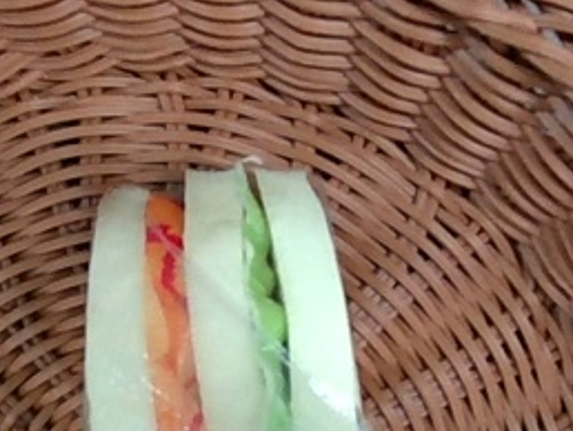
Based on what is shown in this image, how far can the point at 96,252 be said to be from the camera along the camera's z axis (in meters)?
0.17

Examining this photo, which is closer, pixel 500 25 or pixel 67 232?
pixel 500 25

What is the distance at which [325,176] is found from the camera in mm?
207

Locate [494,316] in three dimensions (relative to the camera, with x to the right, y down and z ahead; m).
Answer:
(0.049, 0.024, 0.207)

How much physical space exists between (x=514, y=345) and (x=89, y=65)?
11.9 centimetres

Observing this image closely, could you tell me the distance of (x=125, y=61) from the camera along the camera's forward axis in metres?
0.20

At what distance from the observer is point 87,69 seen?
0.650ft

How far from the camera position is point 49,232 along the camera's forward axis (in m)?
0.21

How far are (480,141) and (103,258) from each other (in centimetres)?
8.4

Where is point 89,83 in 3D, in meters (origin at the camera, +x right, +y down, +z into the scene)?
(-0.046, -0.030, 0.200)

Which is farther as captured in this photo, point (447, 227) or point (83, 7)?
point (447, 227)

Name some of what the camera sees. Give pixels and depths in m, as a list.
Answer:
- sandwich (227, 403): 0.158 m

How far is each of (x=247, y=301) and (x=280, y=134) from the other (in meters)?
0.05

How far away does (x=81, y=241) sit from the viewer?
20.6cm

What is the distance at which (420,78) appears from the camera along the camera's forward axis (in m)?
0.18

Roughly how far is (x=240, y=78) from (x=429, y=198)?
2.06 inches

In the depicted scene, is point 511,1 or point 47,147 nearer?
point 511,1

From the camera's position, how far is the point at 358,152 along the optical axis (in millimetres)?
205
